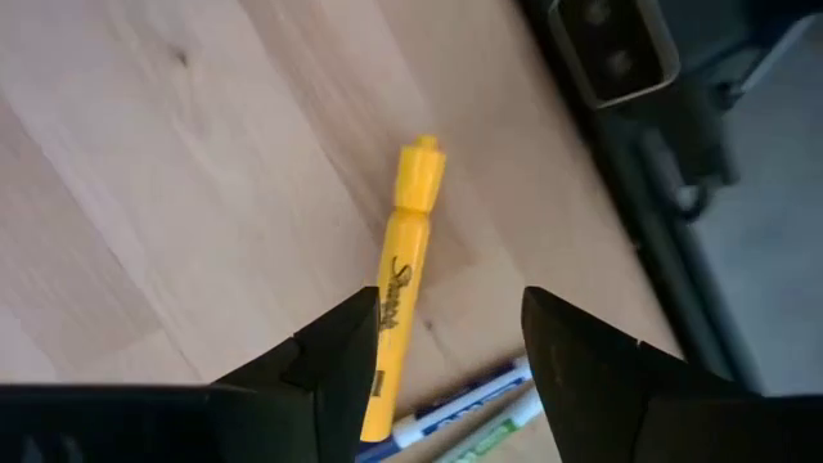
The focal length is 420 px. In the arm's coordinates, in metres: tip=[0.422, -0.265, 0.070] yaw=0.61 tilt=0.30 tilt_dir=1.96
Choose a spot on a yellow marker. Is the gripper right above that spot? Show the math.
Yellow marker: at (401, 275)
Where the gripper would land: (428, 270)
Gap right in the image ≈ -0.012 m
Gap up in the image ≈ 0.000 m
Image right, in the arm's axes = (cos(yaw), sin(yaw)) = (cos(0.61), sin(0.61)) = (0.820, 0.573)
Image up, in the arm's axes = (-sin(yaw), cos(yaw)) = (-0.573, 0.820)
Move = gap right · image right + gap up · image up = -0.012 · (0.820, 0.573) + 0.000 · (-0.573, 0.820) = (-0.010, -0.007) m
Goal = tip + move = (0.422, -0.265) + (-0.010, -0.007) = (0.412, -0.272) m
Length of the move = √((-0.010)² + (-0.007)²) = 0.012 m
Lined up (within 0.02 m)? 0.012 < 0.02, so yes
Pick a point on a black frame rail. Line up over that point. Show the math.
Black frame rail: at (657, 229)
Where the gripper would land: (428, 270)
Gap right in the image ≈ 0.101 m
Gap up in the image ≈ 0.017 m
Image right, in the arm's axes = (cos(yaw), sin(yaw)) = (cos(0.61), sin(0.61)) = (0.820, 0.573)
Image up, in the arm's axes = (-sin(yaw), cos(yaw)) = (-0.573, 0.820)
Move = gap right · image right + gap up · image up = 0.101 · (0.820, 0.573) + 0.017 · (-0.573, 0.820) = (0.073, 0.072) m
Goal = tip + move = (0.422, -0.265) + (0.073, 0.072) = (0.495, -0.193) m
Length of the move = √(0.073² + 0.072²) = 0.103 m
Lined up already (within 0.02 m)? 0.103 ≥ 0.02, so no
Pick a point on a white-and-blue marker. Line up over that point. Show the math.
White-and-blue marker: at (462, 401)
Where the gripper would land: (428, 270)
Gap right in the image ≈ 0.013 m
Gap up in the image ≈ -0.056 m
Image right, in the arm's axes = (cos(yaw), sin(yaw)) = (cos(0.61), sin(0.61)) = (0.820, 0.573)
Image up, in the arm's axes = (-sin(yaw), cos(yaw)) = (-0.573, 0.820)
Move = gap right · image right + gap up · image up = 0.013 · (0.820, 0.573) + (-0.056) · (-0.573, 0.820) = (0.043, -0.038) m
Goal = tip + move = (0.422, -0.265) + (0.043, -0.038) = (0.465, -0.303) m
Length of the move = √(0.043² + (-0.038)²) = 0.057 m
Lined up already (within 0.02 m)? 0.057 ≥ 0.02, so no
